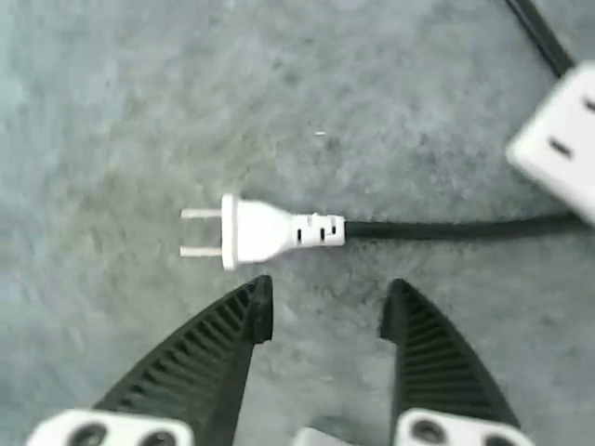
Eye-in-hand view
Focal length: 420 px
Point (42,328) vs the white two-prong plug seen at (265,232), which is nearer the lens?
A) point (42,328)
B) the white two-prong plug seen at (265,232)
B
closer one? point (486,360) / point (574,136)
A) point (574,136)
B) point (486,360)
A
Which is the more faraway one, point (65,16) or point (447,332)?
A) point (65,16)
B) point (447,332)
A
